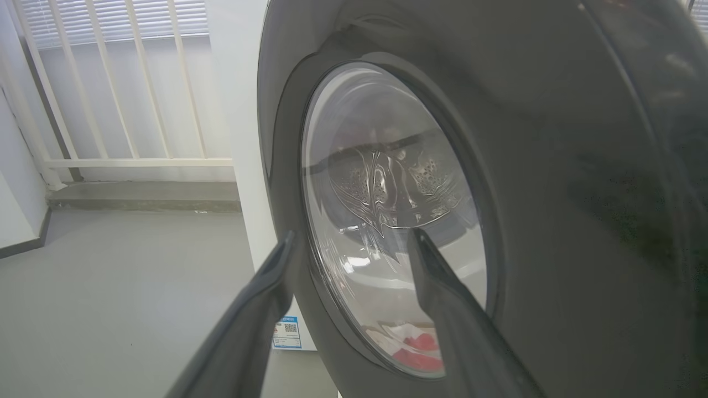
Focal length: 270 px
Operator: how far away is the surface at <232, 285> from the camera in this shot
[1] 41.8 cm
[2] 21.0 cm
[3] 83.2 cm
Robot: 3
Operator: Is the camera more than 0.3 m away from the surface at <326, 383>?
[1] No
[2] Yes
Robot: 2
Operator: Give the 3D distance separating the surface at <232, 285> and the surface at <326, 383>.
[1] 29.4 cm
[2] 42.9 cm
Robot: 2
